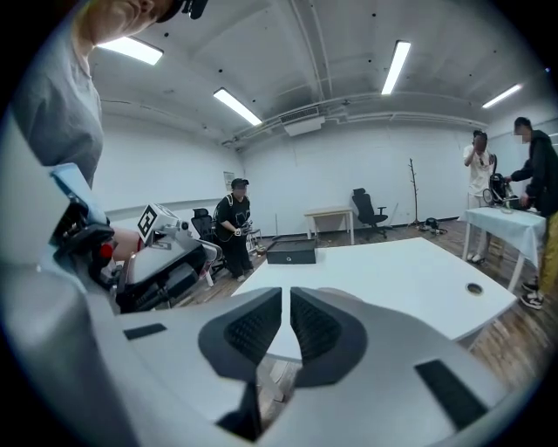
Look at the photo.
<question>What is the distance between the camera and the surface at (263, 231)?</question>
<answer>395cm.</answer>
<question>Tell me how far into the scene the surface at (392, 175) sits, measured from the camera.</question>
<answer>247cm.</answer>
<question>What's the camera's distance to the surface at (237, 107)?</question>
<answer>168cm.</answer>
